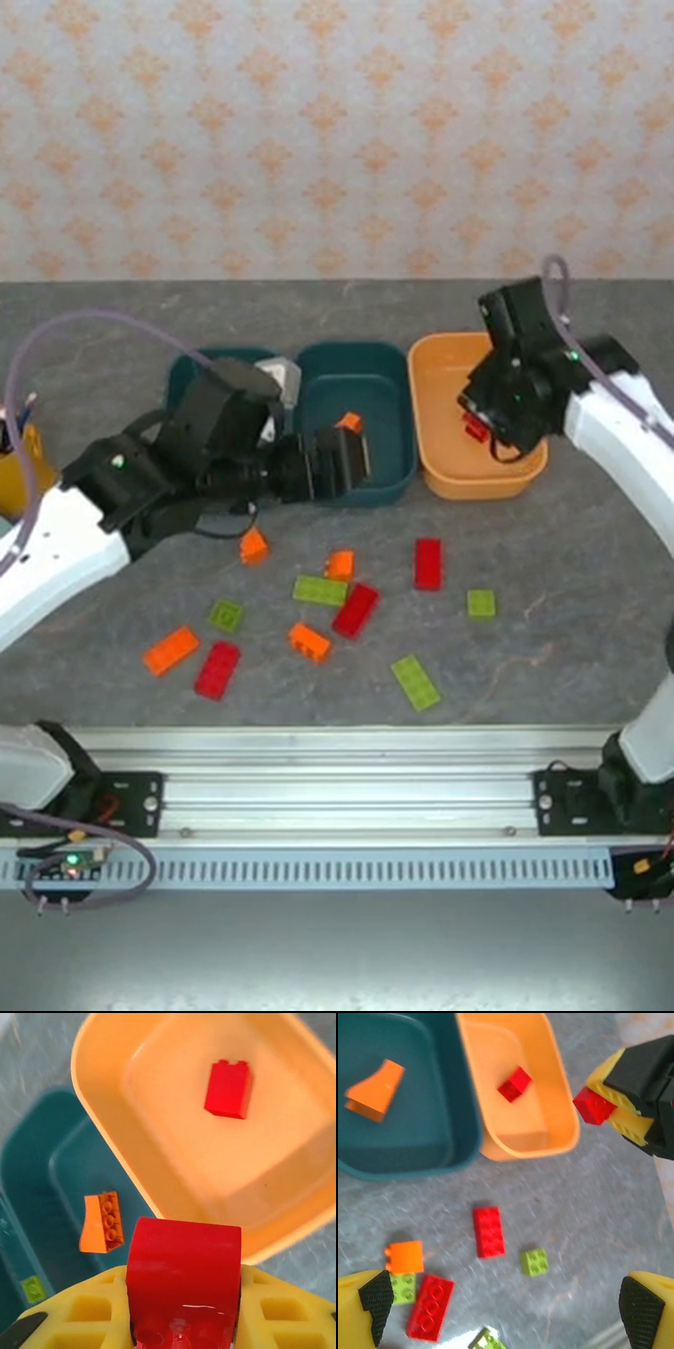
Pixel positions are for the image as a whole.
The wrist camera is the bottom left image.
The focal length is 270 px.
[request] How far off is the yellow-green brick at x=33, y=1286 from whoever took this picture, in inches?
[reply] 15.0 in.
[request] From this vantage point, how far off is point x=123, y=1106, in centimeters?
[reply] 28.8 cm.
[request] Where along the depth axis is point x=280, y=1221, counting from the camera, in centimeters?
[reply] 22.7 cm.
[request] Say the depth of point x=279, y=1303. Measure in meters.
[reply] 0.066 m.
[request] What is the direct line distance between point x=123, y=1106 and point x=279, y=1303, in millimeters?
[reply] 258 mm.
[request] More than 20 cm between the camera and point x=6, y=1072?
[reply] Yes.
